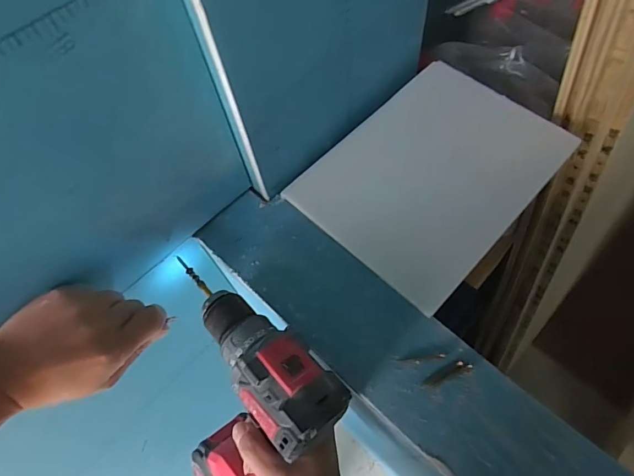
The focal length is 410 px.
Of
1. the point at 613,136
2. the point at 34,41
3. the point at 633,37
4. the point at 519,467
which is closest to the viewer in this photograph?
the point at 34,41

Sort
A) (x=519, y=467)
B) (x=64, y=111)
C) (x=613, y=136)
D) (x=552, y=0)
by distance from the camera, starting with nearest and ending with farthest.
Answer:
(x=64, y=111) → (x=519, y=467) → (x=613, y=136) → (x=552, y=0)

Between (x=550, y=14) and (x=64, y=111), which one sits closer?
(x=64, y=111)

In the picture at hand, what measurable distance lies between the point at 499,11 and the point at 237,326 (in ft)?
1.88

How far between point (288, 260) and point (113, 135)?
7.31 inches

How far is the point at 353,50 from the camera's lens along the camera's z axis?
38.3cm

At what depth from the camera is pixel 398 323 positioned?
1.169ft

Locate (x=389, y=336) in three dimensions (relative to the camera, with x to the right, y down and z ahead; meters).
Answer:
(0.062, 0.084, 0.350)

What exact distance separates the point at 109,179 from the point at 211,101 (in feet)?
0.32

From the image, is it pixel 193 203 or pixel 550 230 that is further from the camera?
pixel 550 230

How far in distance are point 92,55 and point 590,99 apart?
0.47m

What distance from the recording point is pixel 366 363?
1.138 feet

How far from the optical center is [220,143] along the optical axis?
0.37 metres

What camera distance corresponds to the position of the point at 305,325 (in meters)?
0.37

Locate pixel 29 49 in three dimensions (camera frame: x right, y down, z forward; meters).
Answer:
(-0.152, -0.100, 0.223)

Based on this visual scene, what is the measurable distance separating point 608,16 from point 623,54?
0.05 meters

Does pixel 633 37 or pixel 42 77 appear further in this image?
pixel 633 37

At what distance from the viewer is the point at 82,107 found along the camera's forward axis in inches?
10.26

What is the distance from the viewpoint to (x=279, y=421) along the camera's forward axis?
285mm

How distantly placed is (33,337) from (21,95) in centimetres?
17.0

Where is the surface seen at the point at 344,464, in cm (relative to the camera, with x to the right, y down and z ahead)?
(8.4, 67.4, 123.0)

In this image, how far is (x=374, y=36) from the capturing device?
1.295 ft

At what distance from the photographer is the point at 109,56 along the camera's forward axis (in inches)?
10.00
